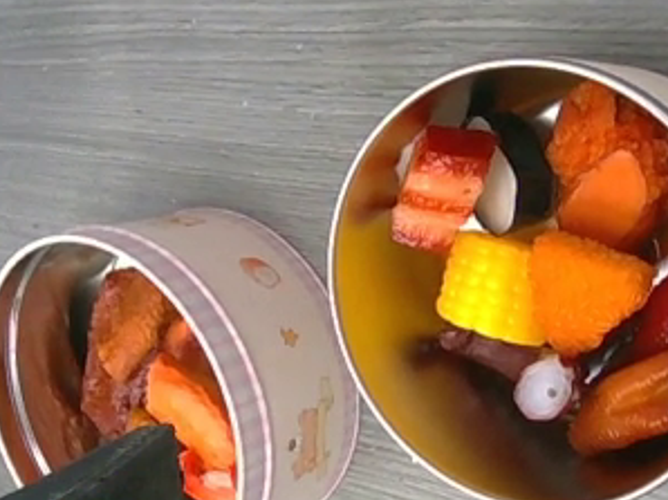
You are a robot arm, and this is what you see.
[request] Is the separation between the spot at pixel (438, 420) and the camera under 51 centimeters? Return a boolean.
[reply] true
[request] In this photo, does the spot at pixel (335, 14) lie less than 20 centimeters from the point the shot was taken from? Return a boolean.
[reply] false
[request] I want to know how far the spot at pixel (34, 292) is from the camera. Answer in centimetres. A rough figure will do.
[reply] approximately 36 centimeters
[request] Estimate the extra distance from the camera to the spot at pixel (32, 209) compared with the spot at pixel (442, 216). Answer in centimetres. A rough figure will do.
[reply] approximately 18 centimeters
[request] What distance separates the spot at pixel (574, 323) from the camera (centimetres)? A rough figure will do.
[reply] approximately 23 centimeters
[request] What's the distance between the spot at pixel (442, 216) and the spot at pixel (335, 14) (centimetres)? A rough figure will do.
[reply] approximately 10 centimeters
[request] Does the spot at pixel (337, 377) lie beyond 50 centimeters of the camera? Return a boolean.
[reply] false
